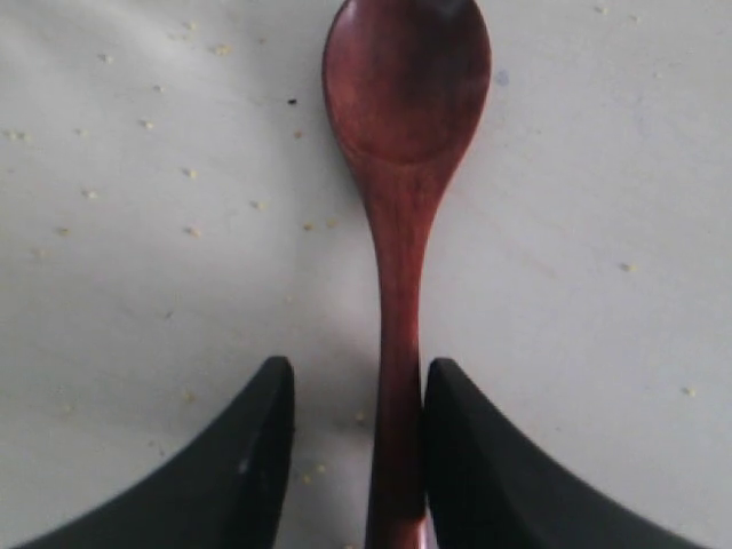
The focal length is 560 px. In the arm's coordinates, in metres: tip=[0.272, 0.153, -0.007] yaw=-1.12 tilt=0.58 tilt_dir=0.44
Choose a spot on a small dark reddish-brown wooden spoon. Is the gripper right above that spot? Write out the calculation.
Small dark reddish-brown wooden spoon: pixel (405, 62)
Spot straight below the gripper: (360, 399)
Offset right in the picture ≈ 0.009 m
Offset up in the picture ≈ 0.073 m
Picture right, in the arm's axes = (cos(yaw), sin(yaw)) = (cos(-1.12), sin(-1.12)) = (0.436, -0.900)
Picture up, in the arm's axes = (-sin(yaw), cos(yaw)) = (0.900, 0.436)
Move = offset right * picture right + offset up * picture up = 0.009 * (0.436, -0.900) + 0.073 * (0.900, 0.436) = (0.070, 0.024) m
New position = tip + move = (0.272, 0.153) + (0.070, 0.024) = (0.342, 0.177) m
Distance to move = sqrt(0.070^2 + 0.024^2) = 0.074 m
Lined up (within 0.02 m)? 0.074 >= 0.02, so no
